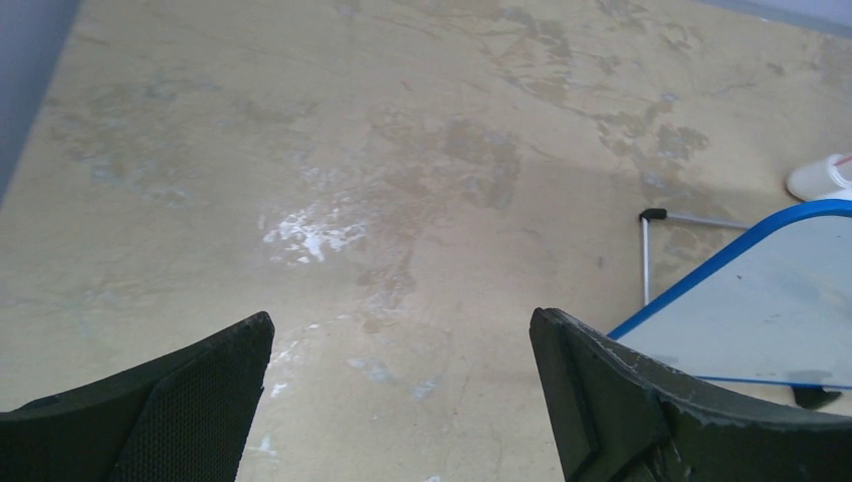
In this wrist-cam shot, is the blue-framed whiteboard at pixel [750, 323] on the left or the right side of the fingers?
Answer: right
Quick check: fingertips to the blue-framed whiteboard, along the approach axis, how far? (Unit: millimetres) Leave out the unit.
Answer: 57
